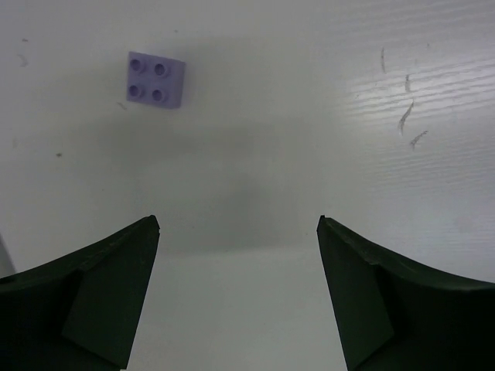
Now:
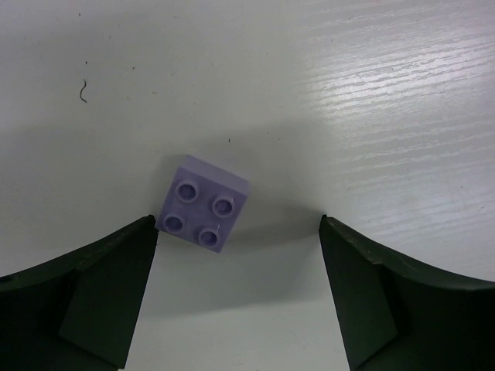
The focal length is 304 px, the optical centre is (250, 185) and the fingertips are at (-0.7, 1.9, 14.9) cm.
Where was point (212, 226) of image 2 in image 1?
[156, 85]
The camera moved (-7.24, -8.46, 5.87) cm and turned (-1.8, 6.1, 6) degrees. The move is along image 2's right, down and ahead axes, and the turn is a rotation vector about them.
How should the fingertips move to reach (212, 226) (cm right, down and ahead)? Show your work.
Same point in image 1: (156, 85)
Lens distortion: small
Without the rotation = (156, 85) rotated by (1.8, -6.1, -6) degrees = (107, 83)
Shift in y = 83 - 226 = -143 px
Pixels from centre = 83 - 185 = -102 px
Depth = (focal length * move down - pixels from centre * move ahead) / shift = (304 * (-8.46) - (-102) * 5.87) / (-143) = (-2571.84 - (-598.74)) / (-143) = -1973.1 / (-143) = 13.8 cm
Right of the camera = (x - centre x) * depth / focal length = (212 - 250) * 13.8 / 304 = -1.7 cm
Down from the camera = (y - centre y) * depth / focal length = (226 - 185) * 13.8 / 304 = 1.9 cm
Offset = (right, down, depth) - fingertips = (-1.7, 1.9, 13.8) - (-0.7, 1.9, 14.9) = (-1.0, 0.0, -1.1) cm
Would the fingertips close on that exact spot? yes
